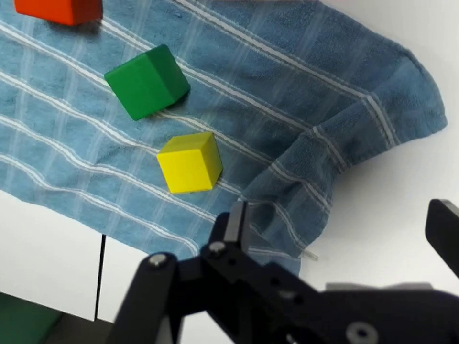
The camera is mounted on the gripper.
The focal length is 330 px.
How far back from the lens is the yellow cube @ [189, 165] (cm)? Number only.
34.2

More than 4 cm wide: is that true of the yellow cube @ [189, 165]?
yep

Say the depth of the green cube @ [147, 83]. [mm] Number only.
302

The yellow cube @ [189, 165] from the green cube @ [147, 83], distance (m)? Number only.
0.089

